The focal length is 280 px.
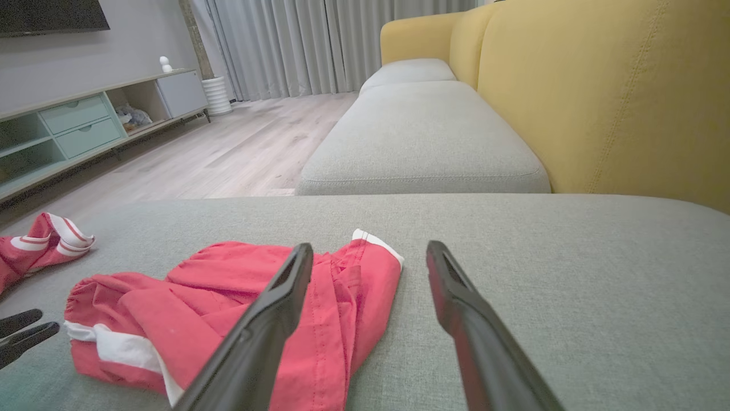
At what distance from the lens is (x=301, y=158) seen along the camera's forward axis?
5.580ft

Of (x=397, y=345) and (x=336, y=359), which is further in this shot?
(x=397, y=345)

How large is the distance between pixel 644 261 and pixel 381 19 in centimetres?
363.7

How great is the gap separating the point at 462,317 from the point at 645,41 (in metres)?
0.56

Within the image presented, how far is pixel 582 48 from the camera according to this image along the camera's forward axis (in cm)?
49.6

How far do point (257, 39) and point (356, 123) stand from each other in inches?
133.32

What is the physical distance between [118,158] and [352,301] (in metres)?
2.75

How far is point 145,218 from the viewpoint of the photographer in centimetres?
46.8

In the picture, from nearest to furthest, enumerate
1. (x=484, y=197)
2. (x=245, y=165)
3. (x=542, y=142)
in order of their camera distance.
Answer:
1. (x=484, y=197)
2. (x=542, y=142)
3. (x=245, y=165)

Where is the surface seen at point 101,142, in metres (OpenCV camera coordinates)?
(-1.771, -0.582, 1.828)

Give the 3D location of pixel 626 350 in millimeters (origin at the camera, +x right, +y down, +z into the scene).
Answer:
(194, 90, 201)

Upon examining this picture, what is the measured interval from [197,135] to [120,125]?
0.60m

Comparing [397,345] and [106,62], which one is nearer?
[397,345]

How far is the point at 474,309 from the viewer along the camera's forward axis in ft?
0.25

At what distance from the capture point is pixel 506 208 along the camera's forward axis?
37.7 cm

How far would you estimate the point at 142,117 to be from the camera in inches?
89.36

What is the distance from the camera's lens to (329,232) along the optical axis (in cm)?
35.7

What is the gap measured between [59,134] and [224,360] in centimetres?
242.4

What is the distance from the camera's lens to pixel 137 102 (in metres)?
2.32

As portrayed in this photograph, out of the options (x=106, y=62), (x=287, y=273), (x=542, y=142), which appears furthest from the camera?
(x=106, y=62)

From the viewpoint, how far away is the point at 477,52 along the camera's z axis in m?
1.37

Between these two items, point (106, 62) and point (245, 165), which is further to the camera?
point (106, 62)

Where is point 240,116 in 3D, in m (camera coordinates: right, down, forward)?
(-1.302, -1.182, 2.933)
